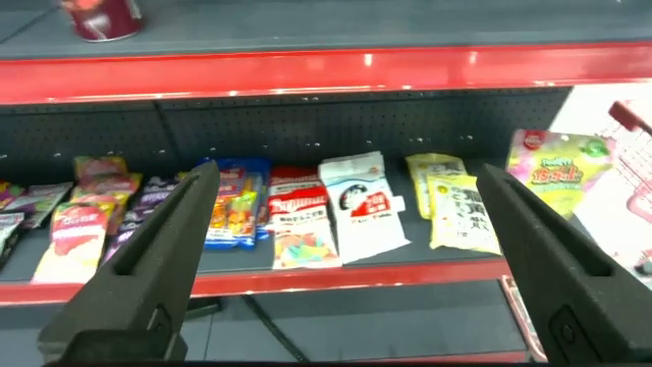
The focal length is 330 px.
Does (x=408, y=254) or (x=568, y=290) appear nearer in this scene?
(x=568, y=290)

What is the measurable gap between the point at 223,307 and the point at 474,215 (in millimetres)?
732

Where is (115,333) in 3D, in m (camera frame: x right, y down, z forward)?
(-0.039, 0.027, 0.062)

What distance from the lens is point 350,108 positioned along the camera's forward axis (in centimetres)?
71.6

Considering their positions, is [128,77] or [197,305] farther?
[197,305]

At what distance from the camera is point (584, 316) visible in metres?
0.074

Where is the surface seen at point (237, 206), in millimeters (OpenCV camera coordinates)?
(-176, 32, 682)

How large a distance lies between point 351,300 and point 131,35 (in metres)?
0.858

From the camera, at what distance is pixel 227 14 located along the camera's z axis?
1.295 ft

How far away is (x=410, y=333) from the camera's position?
936 millimetres

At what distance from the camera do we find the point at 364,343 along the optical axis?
91.9 centimetres

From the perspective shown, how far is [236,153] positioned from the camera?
78.3 centimetres

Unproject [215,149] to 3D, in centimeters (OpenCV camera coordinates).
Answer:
(-25.1, -9.5, 77.1)

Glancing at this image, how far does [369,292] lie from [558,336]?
3.168 ft

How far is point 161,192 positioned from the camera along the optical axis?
734 millimetres

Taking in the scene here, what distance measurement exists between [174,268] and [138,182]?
0.772 meters

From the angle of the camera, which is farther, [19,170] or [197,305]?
[197,305]

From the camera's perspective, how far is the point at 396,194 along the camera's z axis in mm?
739

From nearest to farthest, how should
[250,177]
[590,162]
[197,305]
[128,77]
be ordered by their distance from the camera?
1. [128,77]
2. [590,162]
3. [250,177]
4. [197,305]

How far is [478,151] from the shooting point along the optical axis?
0.819 metres

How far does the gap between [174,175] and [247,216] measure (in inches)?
9.24

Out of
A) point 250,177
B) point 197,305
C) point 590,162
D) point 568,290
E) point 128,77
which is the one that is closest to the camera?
point 568,290

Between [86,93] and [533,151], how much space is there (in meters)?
0.671
